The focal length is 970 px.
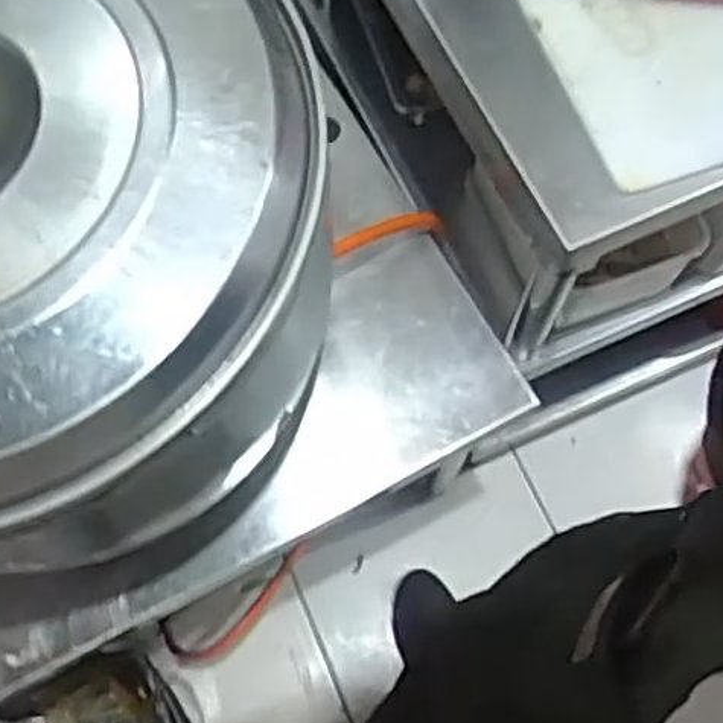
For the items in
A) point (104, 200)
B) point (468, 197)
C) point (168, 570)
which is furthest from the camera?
point (468, 197)

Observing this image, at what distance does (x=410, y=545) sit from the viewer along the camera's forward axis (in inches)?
62.54

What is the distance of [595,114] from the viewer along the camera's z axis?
0.814m

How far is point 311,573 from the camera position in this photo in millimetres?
1550

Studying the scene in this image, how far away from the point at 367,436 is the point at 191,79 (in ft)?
1.551

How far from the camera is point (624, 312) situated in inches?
44.29

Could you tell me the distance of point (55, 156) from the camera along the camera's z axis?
594 millimetres

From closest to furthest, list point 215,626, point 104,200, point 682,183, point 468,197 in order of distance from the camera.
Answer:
point 104,200
point 682,183
point 468,197
point 215,626

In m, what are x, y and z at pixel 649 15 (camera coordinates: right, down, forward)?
(0.247, -0.297, 0.831)

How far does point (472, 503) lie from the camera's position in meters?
1.610

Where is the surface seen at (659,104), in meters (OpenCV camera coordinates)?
(0.249, -0.215, 0.811)

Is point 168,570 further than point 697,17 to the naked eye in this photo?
Yes

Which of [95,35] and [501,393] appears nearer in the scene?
[95,35]

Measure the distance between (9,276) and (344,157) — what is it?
0.551 metres

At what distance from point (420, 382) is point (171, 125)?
1.566 ft

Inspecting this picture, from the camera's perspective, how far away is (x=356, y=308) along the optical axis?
40.65 inches

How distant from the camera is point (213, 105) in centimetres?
60.8

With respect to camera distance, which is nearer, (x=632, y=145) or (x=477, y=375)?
(x=632, y=145)

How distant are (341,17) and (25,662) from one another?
2.986 ft

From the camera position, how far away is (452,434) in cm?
99.1

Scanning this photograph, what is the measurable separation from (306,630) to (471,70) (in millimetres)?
985

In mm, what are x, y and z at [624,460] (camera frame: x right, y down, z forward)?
(428, 160, 1615)

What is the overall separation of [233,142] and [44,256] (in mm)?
136
